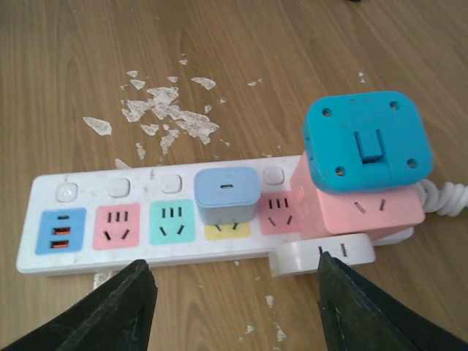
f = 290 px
If a crop box centered on the pink block at x=358, y=208 were slid until it was centered on the socket, would it slide left or right?
Answer:
Left
If someone looks at a mirrored copy of this photo, which side, left or right, should they search for the pink block at x=358, y=208?
Answer:
Left
An instruction says 'move ___ from the blue cube at x=365, y=143 to reach the light-blue charger' in the camera's view. Which word would make it wrong, left or right?
Answer:
Right
Turn the image a quarter turn anticlockwise: which of the pink block at x=358, y=208 or the blue cube at x=365, y=143 is then nearer the right-hand edge?
Answer:
The pink block
In a mirror-image copy of the picture, is the socket farther left than the blue cube at x=365, y=143?
Answer:
No
